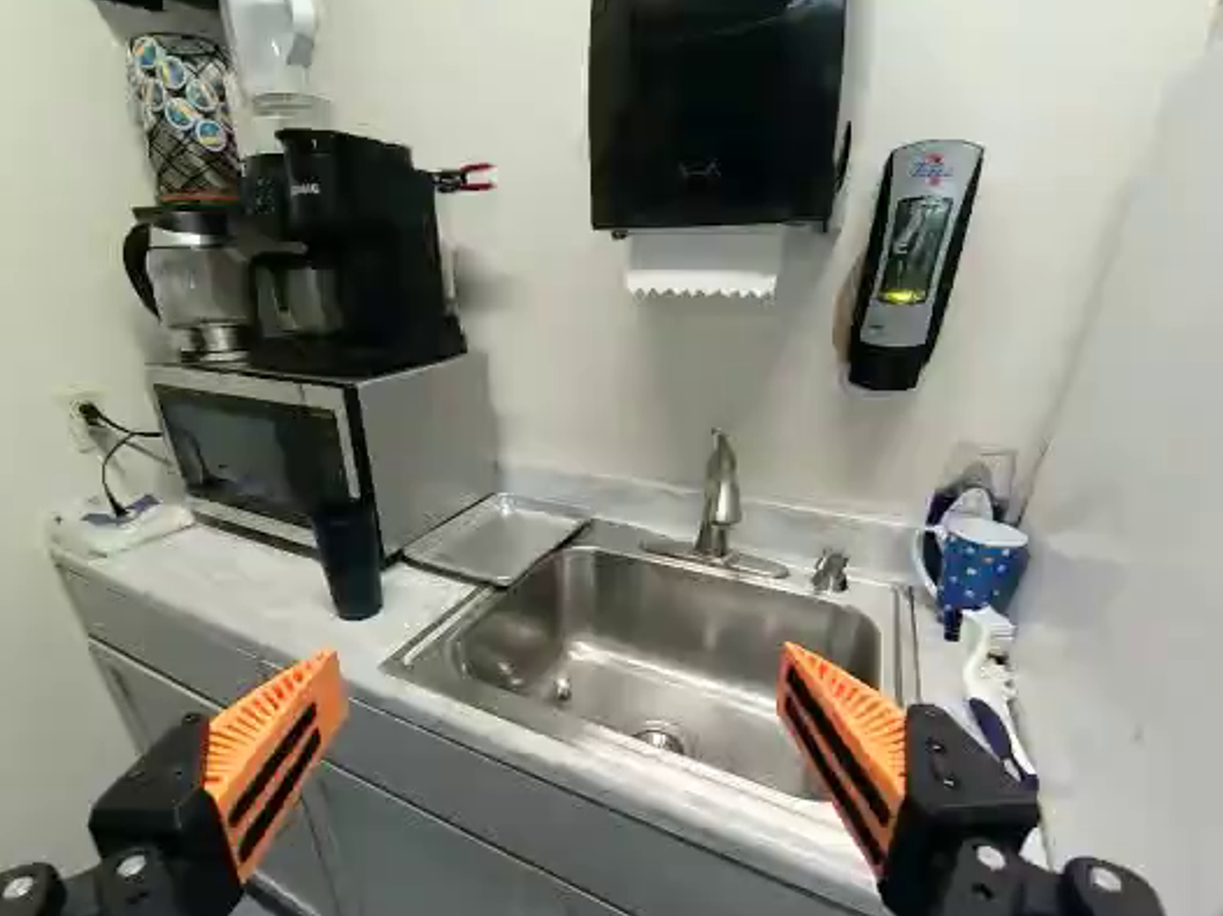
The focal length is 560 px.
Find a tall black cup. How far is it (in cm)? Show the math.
Location: (352, 559)
Edge pixels: (340, 504), (366, 617)
Size in pixels = sqrt((366 - 340)^2 + (617 - 504)^2) = 116 px
Actual size: about 17.3 cm
Depth = focal length * actual size / size in pixels = 560 * 17.3 / 116 = 83.5 cm
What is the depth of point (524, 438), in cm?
119.5
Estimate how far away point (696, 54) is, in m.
0.610
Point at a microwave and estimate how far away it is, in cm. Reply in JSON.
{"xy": [268, 447], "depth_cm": 92.2}
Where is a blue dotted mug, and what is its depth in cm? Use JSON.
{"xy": [977, 563], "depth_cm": 73.0}
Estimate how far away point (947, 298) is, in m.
0.711
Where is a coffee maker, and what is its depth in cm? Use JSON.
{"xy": [354, 259], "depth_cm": 87.4}
